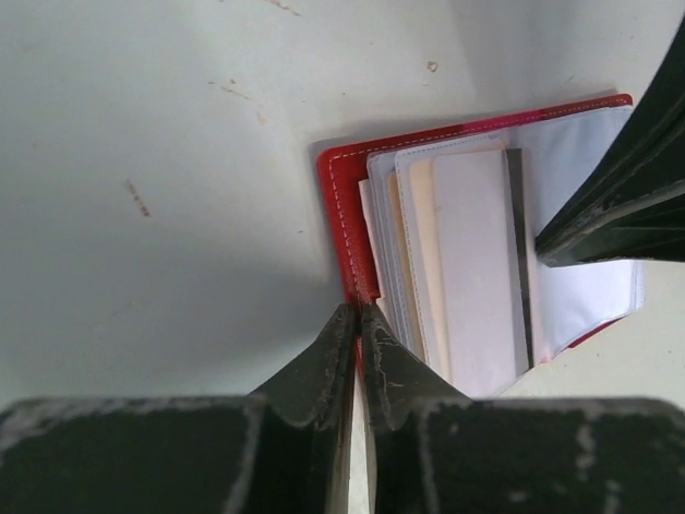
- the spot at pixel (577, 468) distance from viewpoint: 0.03 meters
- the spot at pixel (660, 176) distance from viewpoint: 0.12 meters
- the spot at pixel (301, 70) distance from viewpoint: 0.14 meters
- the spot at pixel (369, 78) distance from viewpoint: 0.15 meters
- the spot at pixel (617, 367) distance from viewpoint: 0.23 meters
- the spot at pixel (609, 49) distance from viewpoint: 0.20 meters
